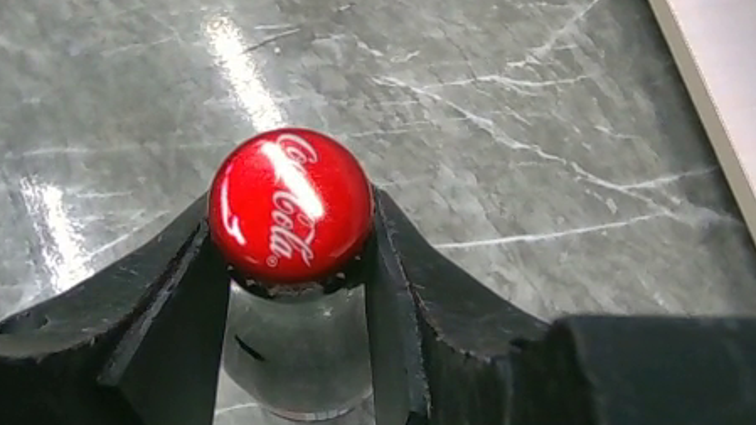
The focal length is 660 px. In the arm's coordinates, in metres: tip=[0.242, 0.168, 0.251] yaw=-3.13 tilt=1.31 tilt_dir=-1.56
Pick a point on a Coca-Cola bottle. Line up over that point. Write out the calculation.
Coca-Cola bottle: pixel (292, 193)
Spot straight below the gripper: (297, 203)
Gap right in the picture ≈ 0.001 m
Gap up in the picture ≈ -0.012 m
Picture right, in the arm's axes = (cos(yaw), sin(yaw)) = (cos(-3.13), sin(-3.13)) = (-1.000, -0.012)
Picture up, in the arm's axes = (-sin(yaw), cos(yaw)) = (0.012, -1.000)
Move = gap right × picture right + gap up × picture up = 0.001 × (-1.000, -0.012) + (-0.012) × (0.012, -1.000) = (-0.001, 0.012) m
New position = tip + move = (0.242, 0.168) + (-0.001, 0.012) = (0.241, 0.180) m
Length of the move = √((-0.001)² + 0.012²) = 0.012 m
Lined up already (within 0.02 m)? 0.012 < 0.02, so yes
